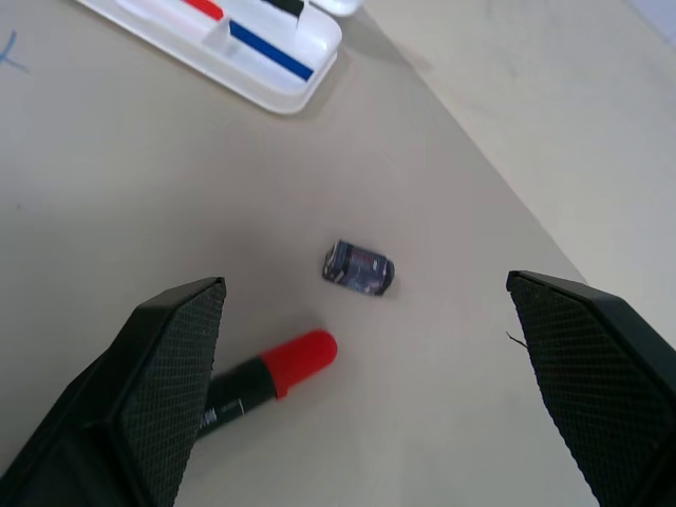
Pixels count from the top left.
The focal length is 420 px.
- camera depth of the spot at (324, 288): 21.0 centimeters.
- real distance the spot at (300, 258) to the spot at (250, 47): 13.9 centimeters.
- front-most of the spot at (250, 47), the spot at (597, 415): The spot at (597, 415).
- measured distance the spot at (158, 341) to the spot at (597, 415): 7.4 centimeters.
